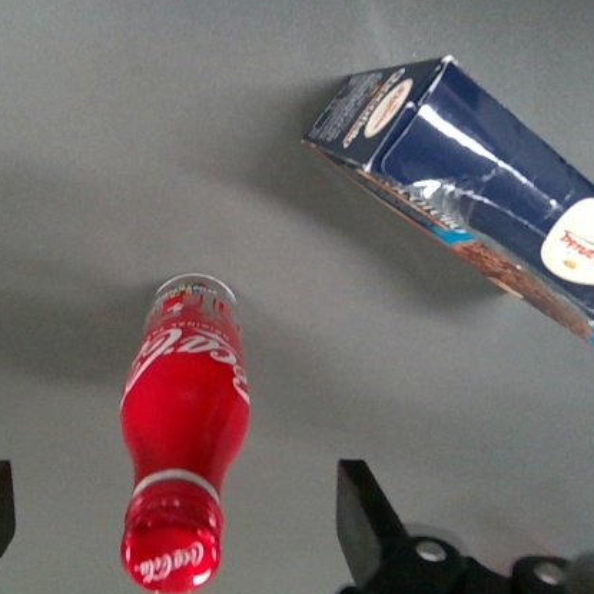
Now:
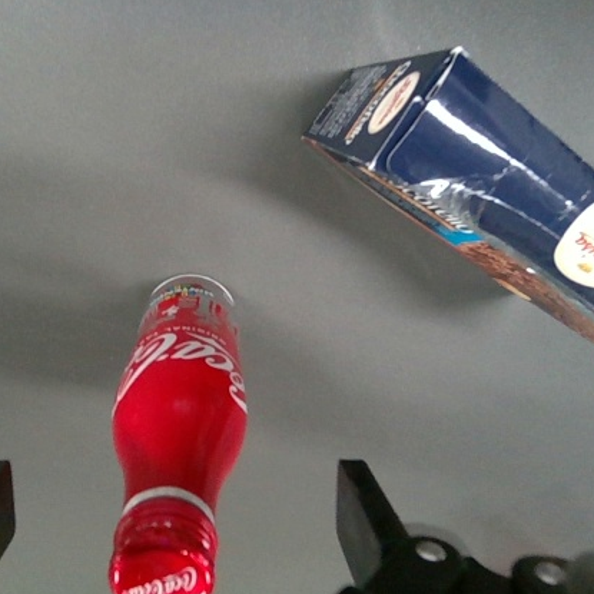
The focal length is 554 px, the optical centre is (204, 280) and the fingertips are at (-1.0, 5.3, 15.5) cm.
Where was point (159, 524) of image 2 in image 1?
[168, 503]
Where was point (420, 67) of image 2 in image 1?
[413, 75]
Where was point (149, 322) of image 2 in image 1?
[155, 319]
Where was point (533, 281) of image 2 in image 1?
[524, 278]
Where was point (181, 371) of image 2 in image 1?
[186, 363]
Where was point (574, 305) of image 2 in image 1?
[562, 301]
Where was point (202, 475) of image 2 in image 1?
[208, 460]
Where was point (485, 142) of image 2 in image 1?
[474, 145]
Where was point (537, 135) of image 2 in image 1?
[523, 138]
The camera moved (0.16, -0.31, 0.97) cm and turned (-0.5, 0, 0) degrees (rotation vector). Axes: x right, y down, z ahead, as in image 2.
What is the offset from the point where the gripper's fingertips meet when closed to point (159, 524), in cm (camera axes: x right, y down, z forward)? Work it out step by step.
Match in image 1: (168, 503)
Lens distortion: small
Without the rotation = (168, 503) rotated by (0.5, 0, 0) degrees = (168, 497)
Shift in y = 497 - 524 = -27 px
Pixels from centre = 497 - 280 = 217 px
Depth = (focal length * move down - pixels from centre * move ahead) / shift = (554 * (-0.31) - 217 * 0.97) / (-27) = (-171.74 - 210.49) / (-27) = -382.23 / (-27) = 14.2 cm
Right of the camera = (x - centre x) * depth / focal length = (159 - 204) * 14.2 / 554 = -1.2 cm
Down from the camera = (y - centre y) * depth / focal length = (524 - 280) * 14.2 / 554 = 6.3 cm
From the fingertips = (right, down, depth) - fingertips = (-1.2, 6.3, 14.2) - (-1.0, 5.3, 15.5) = (-0.2, 1.0, -1.3) cm
If I closed now, would that point be between the fingertips? yes
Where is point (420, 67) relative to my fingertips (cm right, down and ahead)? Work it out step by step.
Match in image 1: (413, 75)
Lens distortion: small
Without the rotation = (413, 75) rotated by (0.5, 0, 0) degrees = (414, 69)
Shift in x = 414 - 420 = -6 px, too small to triangulate
Depth by eye ~ 18.1 cm
Right of the camera = (x - centre x) * depth / focal length = (420 - 204) * 18.1 / 554 = 7.1 cm
Down from the camera = (y - centre y) * depth / focal length = (67 - 280) * 18.1 / 554 = -7.0 cm
From the fingertips = (right, down, depth) - fingertips = (7.1, -7.0, 18.1) - (-1.0, 5.3, 15.5) = (8.1, -12.3, 2.6) cm
If I closed now, would that point be between the fingertips? no
